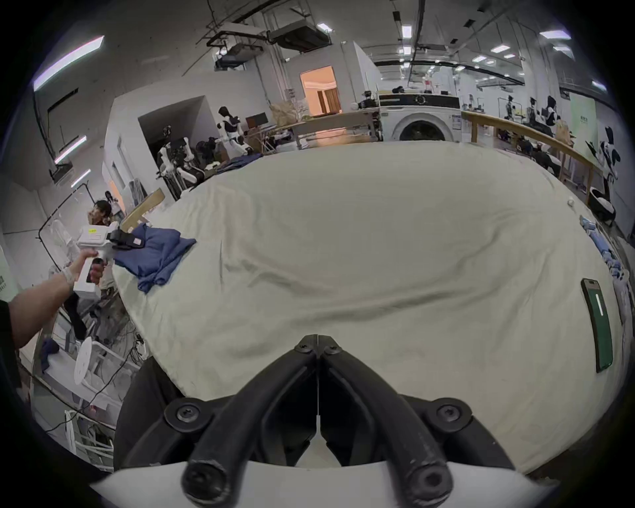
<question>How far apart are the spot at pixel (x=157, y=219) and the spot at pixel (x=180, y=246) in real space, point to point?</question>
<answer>64.0 cm.</answer>
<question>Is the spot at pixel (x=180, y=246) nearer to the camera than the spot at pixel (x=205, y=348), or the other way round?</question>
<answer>The spot at pixel (x=205, y=348).</answer>
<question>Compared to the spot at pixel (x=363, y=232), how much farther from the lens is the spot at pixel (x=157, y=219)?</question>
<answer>44.9 cm.</answer>
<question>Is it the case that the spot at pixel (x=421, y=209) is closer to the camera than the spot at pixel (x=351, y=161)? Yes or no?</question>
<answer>Yes.</answer>
